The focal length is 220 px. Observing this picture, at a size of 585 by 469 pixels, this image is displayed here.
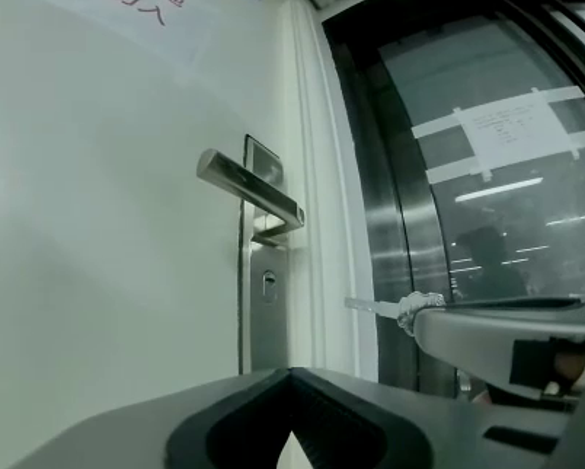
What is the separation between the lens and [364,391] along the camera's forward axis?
0.066 m

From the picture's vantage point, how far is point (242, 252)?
0.771 feet

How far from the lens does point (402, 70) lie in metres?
0.776

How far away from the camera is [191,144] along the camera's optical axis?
0.217 meters

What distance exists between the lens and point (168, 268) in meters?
0.168

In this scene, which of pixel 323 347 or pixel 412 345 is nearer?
pixel 323 347

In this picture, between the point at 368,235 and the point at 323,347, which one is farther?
the point at 368,235

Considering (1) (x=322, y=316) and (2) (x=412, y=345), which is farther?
(2) (x=412, y=345)

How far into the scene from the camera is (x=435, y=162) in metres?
0.615

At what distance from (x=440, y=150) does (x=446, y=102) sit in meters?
0.211

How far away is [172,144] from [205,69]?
149 mm

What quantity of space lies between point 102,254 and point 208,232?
10.0cm

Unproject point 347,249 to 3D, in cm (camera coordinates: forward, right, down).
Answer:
(34.8, 8.8, 2.4)

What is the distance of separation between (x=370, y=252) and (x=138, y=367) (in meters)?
0.515

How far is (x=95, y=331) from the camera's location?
0.109 meters

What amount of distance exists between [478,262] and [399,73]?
80.4cm

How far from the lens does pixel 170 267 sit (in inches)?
6.73

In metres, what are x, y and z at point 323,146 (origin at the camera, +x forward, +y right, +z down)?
(0.397, 0.057, -0.163)

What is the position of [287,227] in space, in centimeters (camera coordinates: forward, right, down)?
(24.8, -0.6, -0.8)

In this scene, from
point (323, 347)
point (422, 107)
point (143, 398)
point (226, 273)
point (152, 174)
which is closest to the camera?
point (143, 398)

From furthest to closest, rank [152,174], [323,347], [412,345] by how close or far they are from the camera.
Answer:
[412,345] → [323,347] → [152,174]

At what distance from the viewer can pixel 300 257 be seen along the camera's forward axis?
0.946ft

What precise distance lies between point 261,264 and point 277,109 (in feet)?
0.960
